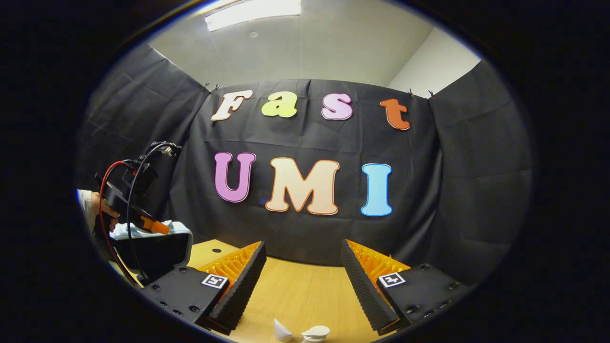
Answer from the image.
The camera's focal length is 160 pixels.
Operator: distance from camera to point x=235, y=221? Report lengths in cm. Use a full sentence.
Robot: The range from the camera to point x=235, y=221 is 80.4 centimetres.
Operator: What's the spatial distance between point x=227, y=103 and point x=291, y=181? Report lengths in cm. Use a full sentence.
Robot: The estimated distance from point x=291, y=181 to point x=227, y=103 is 97.0 centimetres.
Operator: Is point x=433, y=144 more in the foreground than point x=227, y=103?
Robot: yes
Operator: If you measured straight from point x=307, y=289 to point x=297, y=157 with a ruler, what would you get? Report lengths in cm. Use a full sentence.
Robot: A straight line from point x=307, y=289 to point x=297, y=157 would be 76.3 centimetres long.
Operator: What's the straight distance from point x=235, y=221 over to point x=250, y=105? Report lengths in cm. Use a full sentence.
Robot: The vector from point x=235, y=221 to point x=250, y=105 has a length of 93.5 centimetres.
Operator: Identify whichever of point x=250, y=105 and point x=297, y=157 lies farther from the camera. Use a full sentence.
Robot: Ranking point x=250, y=105 and point x=297, y=157 by depth, the farther comes out as point x=250, y=105.
